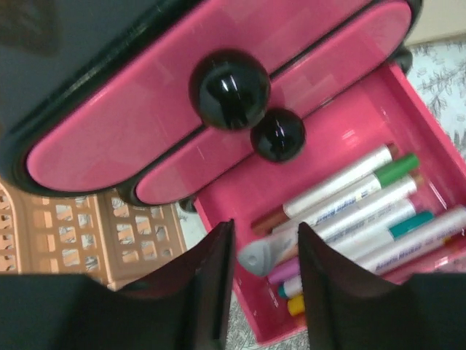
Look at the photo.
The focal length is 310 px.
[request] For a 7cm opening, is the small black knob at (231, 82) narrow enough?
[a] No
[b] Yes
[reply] [b]
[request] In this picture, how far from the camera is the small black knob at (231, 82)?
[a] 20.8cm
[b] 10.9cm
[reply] [b]
